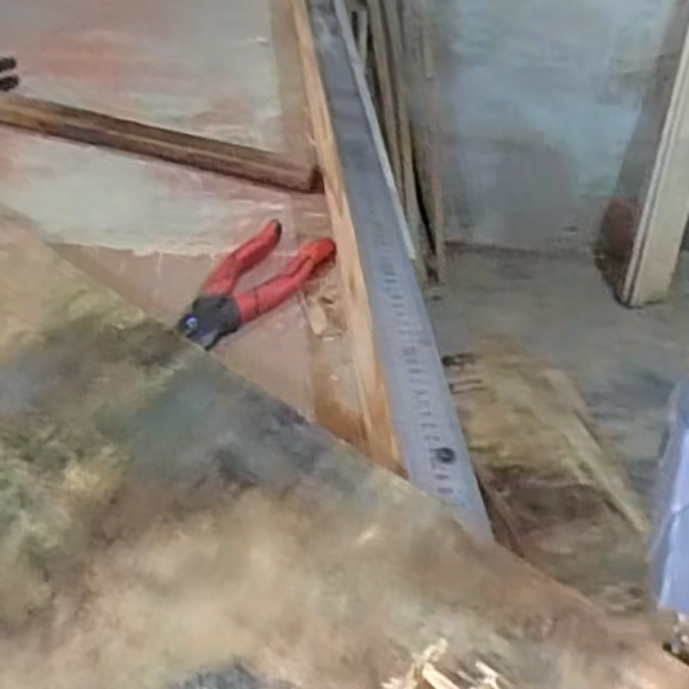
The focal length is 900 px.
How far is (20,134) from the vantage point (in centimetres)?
88.0

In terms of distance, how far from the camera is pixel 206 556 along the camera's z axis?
1.283 ft

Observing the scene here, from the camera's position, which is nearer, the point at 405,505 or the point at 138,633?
the point at 138,633

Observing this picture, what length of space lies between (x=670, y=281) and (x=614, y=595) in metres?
1.10

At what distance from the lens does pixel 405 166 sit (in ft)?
7.17

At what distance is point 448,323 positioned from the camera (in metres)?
1.92

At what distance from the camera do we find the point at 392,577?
0.38 metres

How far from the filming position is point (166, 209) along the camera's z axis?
80.6 centimetres

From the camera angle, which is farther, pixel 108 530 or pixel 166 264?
pixel 166 264

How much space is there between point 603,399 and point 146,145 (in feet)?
4.33

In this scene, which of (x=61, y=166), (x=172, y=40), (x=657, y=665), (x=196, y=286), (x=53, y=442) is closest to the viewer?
(x=657, y=665)

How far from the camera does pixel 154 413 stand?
1.562 ft

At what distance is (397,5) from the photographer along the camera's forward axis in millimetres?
2085

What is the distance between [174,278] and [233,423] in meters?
0.26

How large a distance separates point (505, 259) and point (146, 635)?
2.03 m

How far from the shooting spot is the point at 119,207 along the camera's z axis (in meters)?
0.80

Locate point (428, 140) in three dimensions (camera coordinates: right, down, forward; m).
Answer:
(0.199, -0.487, 2.195)

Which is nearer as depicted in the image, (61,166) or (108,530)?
(108,530)

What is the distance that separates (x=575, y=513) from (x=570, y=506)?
0.01 meters

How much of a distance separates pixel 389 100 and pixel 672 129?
642 mm

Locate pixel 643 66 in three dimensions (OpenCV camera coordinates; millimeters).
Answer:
(658, -611, 2050)

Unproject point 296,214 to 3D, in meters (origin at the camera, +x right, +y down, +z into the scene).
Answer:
(-0.043, -0.115, 0.804)

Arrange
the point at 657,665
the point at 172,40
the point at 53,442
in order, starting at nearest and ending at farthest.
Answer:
1. the point at 657,665
2. the point at 53,442
3. the point at 172,40
